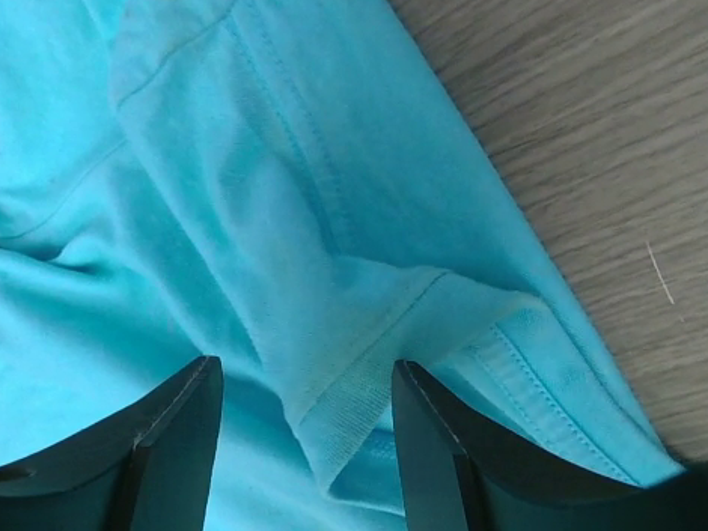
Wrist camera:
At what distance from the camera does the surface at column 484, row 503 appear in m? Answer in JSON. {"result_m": 0.070}
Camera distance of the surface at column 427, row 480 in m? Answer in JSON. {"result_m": 0.102}
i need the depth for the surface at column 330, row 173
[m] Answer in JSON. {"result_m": 0.162}
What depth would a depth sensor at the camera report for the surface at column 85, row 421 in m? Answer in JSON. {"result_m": 0.227}
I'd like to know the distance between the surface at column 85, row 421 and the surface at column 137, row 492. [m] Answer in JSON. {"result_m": 0.174}
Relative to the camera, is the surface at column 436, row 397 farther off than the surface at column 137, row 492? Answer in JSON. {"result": true}
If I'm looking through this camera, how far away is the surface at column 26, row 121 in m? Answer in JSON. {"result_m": 0.192}
